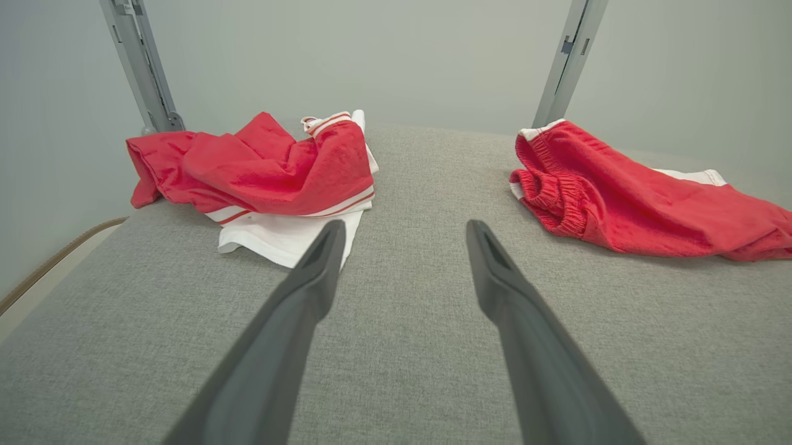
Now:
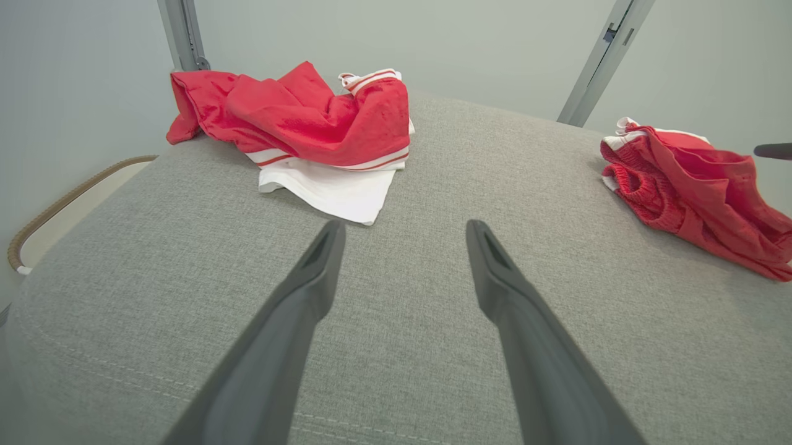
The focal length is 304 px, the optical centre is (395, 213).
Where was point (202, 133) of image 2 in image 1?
[162, 196]
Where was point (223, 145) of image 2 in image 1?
[184, 206]
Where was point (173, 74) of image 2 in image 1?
[128, 140]
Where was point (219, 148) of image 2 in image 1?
[181, 209]
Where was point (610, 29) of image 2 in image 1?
[566, 42]
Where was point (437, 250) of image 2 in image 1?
[409, 292]
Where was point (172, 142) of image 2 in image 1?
[136, 206]
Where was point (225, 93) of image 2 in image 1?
[183, 153]
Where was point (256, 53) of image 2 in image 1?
[227, 102]
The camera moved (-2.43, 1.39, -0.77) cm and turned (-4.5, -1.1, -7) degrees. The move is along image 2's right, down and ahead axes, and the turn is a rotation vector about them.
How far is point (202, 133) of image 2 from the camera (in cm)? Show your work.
Match in image 1: (162, 196)
Lens distortion: small
Without the rotation = (162, 196) rotated by (4.5, 1.1, 7) degrees = (174, 144)
Shift in x = 174 − 202 = -28 px
Pixels from centre = 174 − 395 = -221 px
Depth = (focal length × move right − pixels from centre × move ahead) ÷ shift = (304 × (-2.43) − (-221) × (-0.77)) ÷ (-28) = (-738.72 − 170.17) ÷ (-28) = -908.89 ÷ (-28) = 32.5 cm
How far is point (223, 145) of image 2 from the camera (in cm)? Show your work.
Match in image 1: (184, 206)
Lens distortion: small
Without the rotation = (184, 206) rotated by (4.5, 1.1, 7) degrees = (195, 157)
Shift in x = 195 − 223 = -28 px
Pixels from centre = 195 − 395 = -200 px
Depth = (focal length × move right − pixels from centre × move ahead) ÷ shift = (304 × (-2.43) − (-200) × (-0.77)) ÷ (-28) = (-738.72 − 154) ÷ (-28) = -892.72 ÷ (-28) = 31.9 cm
